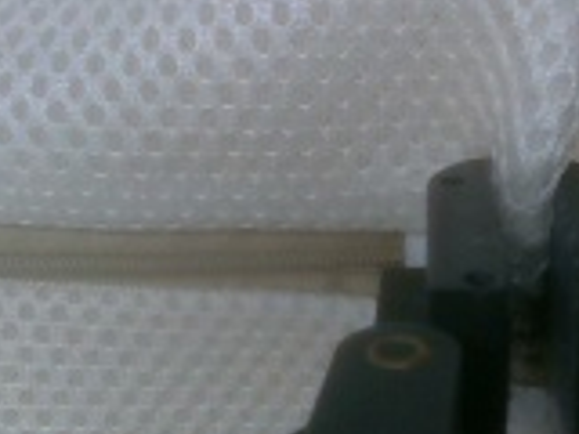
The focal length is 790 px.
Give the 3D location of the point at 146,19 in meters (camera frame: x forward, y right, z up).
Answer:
(0.114, -0.019, 0.028)

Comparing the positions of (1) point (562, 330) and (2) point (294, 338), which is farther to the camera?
(2) point (294, 338)

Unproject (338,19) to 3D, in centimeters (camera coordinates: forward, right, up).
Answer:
(10.3, 0.7, 2.6)

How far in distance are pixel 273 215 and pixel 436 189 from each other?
0.032 meters

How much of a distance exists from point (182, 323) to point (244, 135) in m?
0.036

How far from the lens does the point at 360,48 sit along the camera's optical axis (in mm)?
104

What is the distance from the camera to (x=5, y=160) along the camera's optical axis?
124 millimetres

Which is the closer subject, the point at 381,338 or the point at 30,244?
the point at 381,338

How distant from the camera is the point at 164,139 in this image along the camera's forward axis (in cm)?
11.5

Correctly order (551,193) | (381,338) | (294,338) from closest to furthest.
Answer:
(381,338) < (551,193) < (294,338)

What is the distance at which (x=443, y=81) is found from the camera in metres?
0.103

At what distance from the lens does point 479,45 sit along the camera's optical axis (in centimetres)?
9.9

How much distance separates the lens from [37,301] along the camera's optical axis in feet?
0.453

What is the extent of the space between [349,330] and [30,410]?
0.181 ft

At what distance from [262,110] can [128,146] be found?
2.0cm

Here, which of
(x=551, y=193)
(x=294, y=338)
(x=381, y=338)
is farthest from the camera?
(x=294, y=338)

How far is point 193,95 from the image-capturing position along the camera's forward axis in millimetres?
111

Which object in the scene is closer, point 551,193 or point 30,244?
point 551,193

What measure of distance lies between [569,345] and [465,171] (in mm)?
30

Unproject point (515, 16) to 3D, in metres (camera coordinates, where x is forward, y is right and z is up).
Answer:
(0.095, 0.028, 0.025)

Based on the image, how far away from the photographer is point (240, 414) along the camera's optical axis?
0.128 meters

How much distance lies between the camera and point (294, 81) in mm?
108
